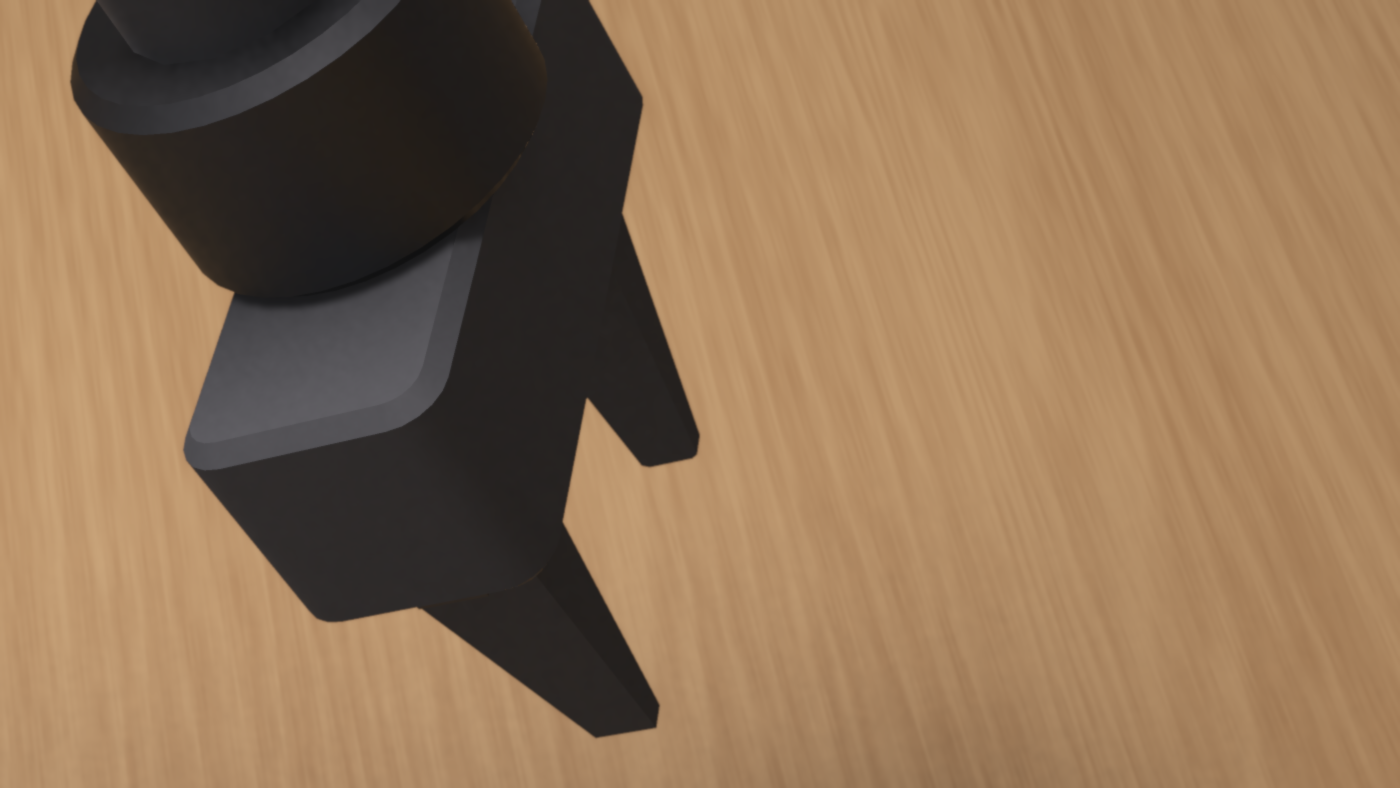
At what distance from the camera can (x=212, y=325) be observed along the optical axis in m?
0.808

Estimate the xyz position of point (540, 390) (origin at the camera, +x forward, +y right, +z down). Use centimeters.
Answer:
(40.3, -2.5, -0.1)

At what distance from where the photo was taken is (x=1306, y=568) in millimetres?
752

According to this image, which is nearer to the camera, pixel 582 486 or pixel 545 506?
pixel 545 506

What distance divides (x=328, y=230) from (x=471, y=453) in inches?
1.59

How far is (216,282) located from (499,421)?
5.4 centimetres

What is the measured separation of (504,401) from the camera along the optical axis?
15.35 inches

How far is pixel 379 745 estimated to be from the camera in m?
0.730

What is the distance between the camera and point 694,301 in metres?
0.808

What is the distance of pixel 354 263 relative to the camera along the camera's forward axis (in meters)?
0.388

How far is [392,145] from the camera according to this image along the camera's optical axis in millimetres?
378

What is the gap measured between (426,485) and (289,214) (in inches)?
1.80

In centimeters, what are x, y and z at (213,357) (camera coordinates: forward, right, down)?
(39.7, -7.6, -0.6)

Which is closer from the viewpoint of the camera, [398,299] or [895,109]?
[398,299]

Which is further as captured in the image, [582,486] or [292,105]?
[582,486]

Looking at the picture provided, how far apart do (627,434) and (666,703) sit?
24.4 cm

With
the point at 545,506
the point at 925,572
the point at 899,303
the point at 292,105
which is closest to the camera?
the point at 292,105

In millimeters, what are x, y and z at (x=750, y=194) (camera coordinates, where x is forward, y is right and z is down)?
(829, 17, -65)

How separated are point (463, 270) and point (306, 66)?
4.1 cm

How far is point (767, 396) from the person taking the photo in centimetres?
78.9

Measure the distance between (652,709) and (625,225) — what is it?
0.092m

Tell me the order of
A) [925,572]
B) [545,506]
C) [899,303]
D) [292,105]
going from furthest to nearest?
[899,303] → [925,572] → [545,506] → [292,105]

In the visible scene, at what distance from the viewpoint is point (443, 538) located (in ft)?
1.272
